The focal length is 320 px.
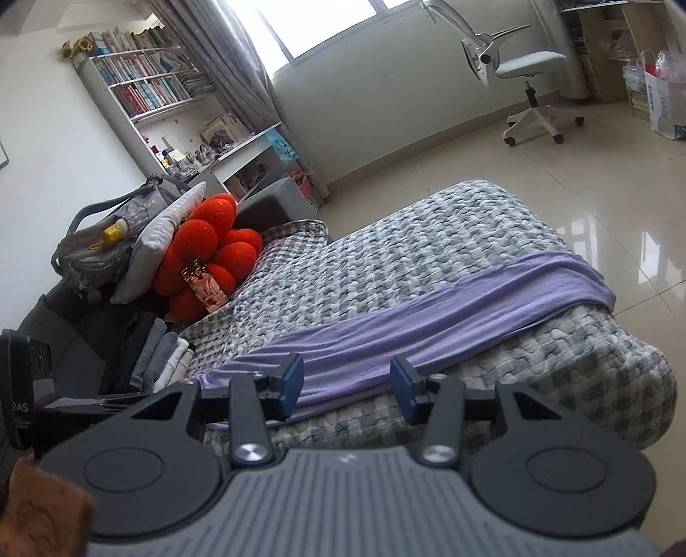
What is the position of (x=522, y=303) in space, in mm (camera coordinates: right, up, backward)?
(188, -19, -304)

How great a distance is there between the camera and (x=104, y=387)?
0.498 metres

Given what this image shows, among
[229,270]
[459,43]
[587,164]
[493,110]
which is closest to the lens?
[229,270]

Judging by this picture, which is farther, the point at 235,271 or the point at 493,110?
the point at 493,110

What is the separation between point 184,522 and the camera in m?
0.037

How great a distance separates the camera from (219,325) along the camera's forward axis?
2.212 feet

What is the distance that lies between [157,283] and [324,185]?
5.298 feet

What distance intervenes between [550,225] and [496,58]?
2.809 feet

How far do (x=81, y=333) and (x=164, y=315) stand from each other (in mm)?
284

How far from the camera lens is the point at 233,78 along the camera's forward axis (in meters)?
1.693

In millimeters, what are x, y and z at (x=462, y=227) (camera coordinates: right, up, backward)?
(180, 89, -462)

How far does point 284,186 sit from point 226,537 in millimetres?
985

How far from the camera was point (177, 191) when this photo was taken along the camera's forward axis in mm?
986

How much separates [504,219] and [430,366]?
0.257 metres

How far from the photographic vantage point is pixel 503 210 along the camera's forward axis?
44.0cm

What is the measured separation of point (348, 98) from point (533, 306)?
2056 mm

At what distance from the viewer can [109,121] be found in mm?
1110

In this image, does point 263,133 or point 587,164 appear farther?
point 263,133

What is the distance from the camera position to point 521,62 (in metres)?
1.113

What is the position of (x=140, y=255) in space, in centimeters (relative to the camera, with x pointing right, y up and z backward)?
(-51.5, 7.6, -68.7)

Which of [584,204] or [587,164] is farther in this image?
[587,164]

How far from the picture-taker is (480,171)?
1408mm

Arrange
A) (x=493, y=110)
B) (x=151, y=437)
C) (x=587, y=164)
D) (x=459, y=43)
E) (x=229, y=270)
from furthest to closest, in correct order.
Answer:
(x=493, y=110) → (x=459, y=43) → (x=587, y=164) → (x=229, y=270) → (x=151, y=437)
